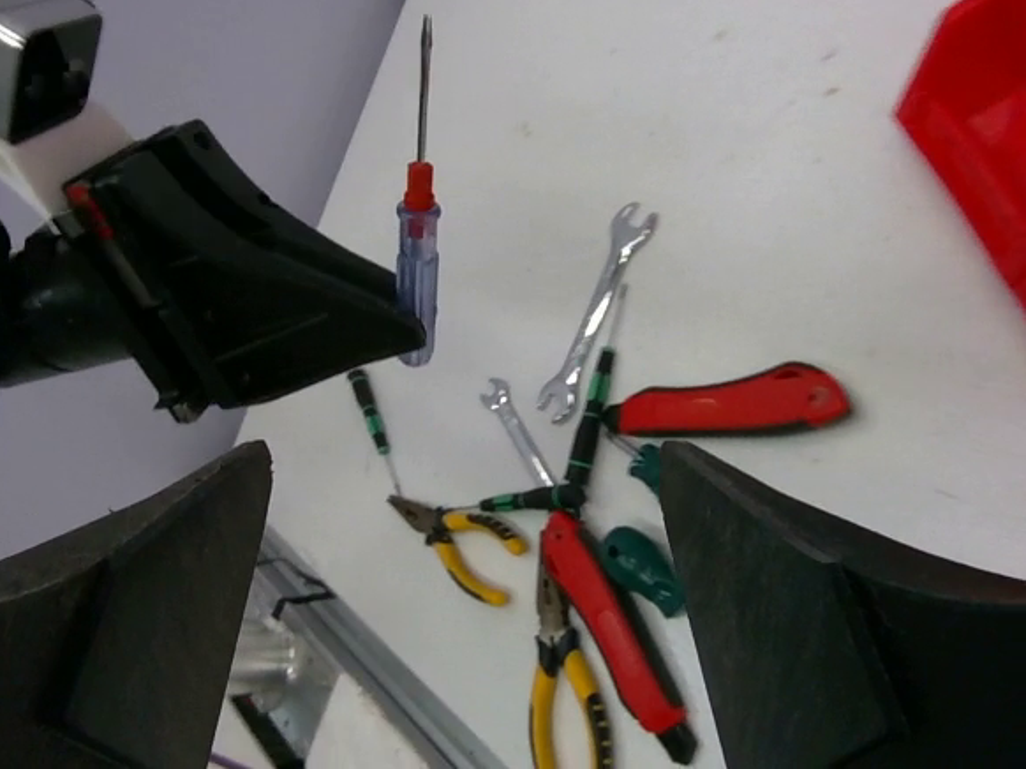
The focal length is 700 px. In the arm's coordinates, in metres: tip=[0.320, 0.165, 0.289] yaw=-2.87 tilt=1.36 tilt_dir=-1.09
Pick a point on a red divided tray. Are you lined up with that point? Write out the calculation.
Red divided tray: pixel (961, 111)
Spot straight below the gripper: (870, 575)
Offset right in the picture ≈ 0.102 m
Offset up in the picture ≈ 0.216 m
Picture right, in the arm's axes = (cos(yaw), sin(yaw)) = (cos(-2.87), sin(-2.87)) = (-0.963, -0.268)
Picture up, in the arm's axes = (-sin(yaw), cos(yaw)) = (0.268, -0.963)
Move = offset right × picture right + offset up × picture up = 0.102 × (-0.963, -0.268) + 0.216 × (0.268, -0.963) = (-0.040, -0.235) m
Target = tip + move = (0.320, 0.165) + (-0.040, -0.235) = (0.280, -0.070) m
Length of the move = √((-0.040)² + (-0.235)²) = 0.238 m
Lined up (within 0.02 m)? 0.238 ≥ 0.02, so no
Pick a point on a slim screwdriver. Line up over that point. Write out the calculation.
Slim screwdriver: pixel (416, 265)
Spot straight below the gripper: (870, 575)
Offset right in the picture ≈ -0.066 m
Offset up in the picture ≈ 0.096 m
Picture right, in the arm's axes = (cos(yaw), sin(yaw)) = (cos(-2.87), sin(-2.87)) = (-0.963, -0.268)
Picture up, in the arm's axes = (-sin(yaw), cos(yaw)) = (0.268, -0.963)
Move = offset right × picture right + offset up × picture up = -0.066 × (-0.963, -0.268) + 0.096 × (0.268, -0.963) = (0.089, -0.075) m
Target = tip + move = (0.320, 0.165) + (0.089, -0.075) = (0.409, 0.090) m
Length of the move = √(0.089² + (-0.075)²) = 0.116 m
Lined up to begin with (within 0.02 m)? 0.116 ≥ 0.02, so no
